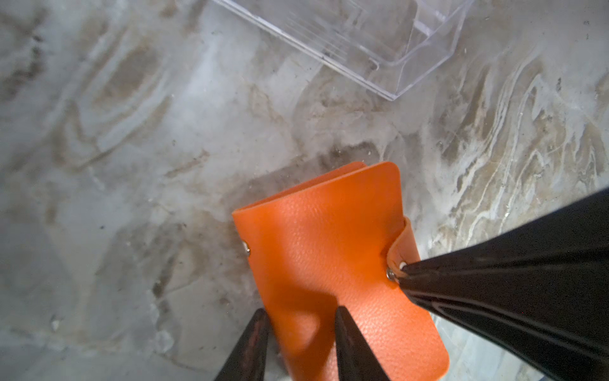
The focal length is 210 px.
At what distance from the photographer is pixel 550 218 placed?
0.195ft

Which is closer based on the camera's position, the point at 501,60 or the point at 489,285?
the point at 489,285

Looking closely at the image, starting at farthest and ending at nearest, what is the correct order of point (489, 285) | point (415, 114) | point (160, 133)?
point (415, 114) > point (160, 133) > point (489, 285)

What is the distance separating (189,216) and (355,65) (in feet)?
0.342

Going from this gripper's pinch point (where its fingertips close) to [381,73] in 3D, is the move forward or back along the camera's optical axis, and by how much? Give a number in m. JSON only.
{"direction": "forward", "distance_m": 0.019}

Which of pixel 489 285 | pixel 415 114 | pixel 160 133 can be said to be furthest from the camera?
pixel 415 114

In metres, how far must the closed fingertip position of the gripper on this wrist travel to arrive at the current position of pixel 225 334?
0.033

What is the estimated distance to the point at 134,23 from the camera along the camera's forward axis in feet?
0.266

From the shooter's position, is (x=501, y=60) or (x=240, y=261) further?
(x=501, y=60)

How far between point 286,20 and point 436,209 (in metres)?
0.124

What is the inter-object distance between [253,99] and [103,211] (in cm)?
7.1

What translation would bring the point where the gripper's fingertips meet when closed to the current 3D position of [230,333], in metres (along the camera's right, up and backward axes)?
(-0.030, -0.004, -0.001)

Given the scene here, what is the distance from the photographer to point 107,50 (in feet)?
0.259

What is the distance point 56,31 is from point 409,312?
0.575 ft

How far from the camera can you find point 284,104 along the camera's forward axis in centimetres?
9.9

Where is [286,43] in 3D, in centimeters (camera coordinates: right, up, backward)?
(-0.7, 6.7, -9.8)

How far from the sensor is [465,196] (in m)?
0.135

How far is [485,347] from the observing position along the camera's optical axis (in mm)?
147

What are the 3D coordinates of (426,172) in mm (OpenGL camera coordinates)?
(73, 15, -125)

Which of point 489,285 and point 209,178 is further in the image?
point 209,178

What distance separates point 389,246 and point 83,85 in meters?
0.135

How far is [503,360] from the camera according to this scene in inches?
6.03

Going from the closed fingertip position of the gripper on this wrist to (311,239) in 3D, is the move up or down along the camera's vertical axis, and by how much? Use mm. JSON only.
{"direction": "up", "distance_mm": 36}

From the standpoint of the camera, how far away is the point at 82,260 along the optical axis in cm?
7.9

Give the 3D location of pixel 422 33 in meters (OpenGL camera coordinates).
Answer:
(0.068, 0.088, -0.121)

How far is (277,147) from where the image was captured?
0.324 ft

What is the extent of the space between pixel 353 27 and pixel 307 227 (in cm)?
9.7
